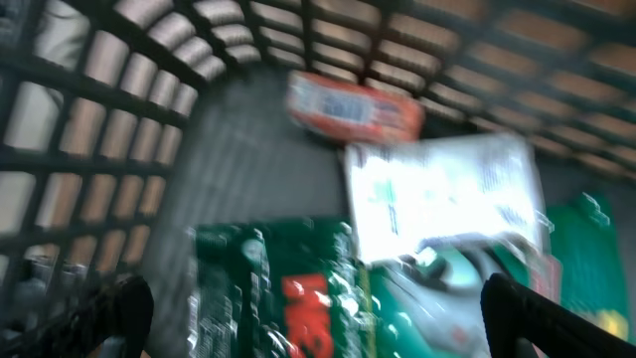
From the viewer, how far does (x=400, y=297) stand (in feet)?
0.713

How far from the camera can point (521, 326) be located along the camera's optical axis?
0.075 meters

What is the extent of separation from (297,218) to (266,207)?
0.024 metres

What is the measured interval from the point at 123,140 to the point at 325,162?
0.412 feet

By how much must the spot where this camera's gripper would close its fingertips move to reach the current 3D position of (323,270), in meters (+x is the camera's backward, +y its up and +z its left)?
(-0.125, -0.028, -0.004)

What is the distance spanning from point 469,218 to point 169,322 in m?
0.222

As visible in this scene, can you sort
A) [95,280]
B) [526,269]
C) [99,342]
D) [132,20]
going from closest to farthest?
[99,342] → [132,20] → [95,280] → [526,269]

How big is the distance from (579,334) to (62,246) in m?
0.203

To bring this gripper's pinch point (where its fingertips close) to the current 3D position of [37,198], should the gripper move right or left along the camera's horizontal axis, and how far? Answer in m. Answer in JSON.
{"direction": "left", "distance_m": 0.119}

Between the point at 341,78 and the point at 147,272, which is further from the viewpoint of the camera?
the point at 147,272

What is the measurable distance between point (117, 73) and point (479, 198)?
8.57 inches

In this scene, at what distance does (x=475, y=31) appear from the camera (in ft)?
0.438

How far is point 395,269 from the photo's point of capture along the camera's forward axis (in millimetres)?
218

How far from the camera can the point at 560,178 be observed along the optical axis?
22.9 cm

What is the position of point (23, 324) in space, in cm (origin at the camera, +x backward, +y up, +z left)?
(-15.3, -6.9, 14.1)

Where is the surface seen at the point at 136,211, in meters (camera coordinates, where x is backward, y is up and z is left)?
(-0.207, -0.020, 0.117)

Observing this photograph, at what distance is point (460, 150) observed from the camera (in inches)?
8.28

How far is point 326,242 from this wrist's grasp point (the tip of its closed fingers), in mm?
128

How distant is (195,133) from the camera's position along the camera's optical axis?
0.766 ft

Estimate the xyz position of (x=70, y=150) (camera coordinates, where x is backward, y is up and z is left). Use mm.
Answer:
(-143, 13, 112)

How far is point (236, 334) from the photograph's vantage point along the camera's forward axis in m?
0.220

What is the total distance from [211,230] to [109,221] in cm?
6.5

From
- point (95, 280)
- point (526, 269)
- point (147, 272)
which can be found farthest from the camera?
point (147, 272)

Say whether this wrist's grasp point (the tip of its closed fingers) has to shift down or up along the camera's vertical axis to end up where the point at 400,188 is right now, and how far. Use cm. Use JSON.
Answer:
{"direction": "up", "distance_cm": 2.8}

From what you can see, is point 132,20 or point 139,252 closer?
point 132,20

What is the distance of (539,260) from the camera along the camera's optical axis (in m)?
0.215
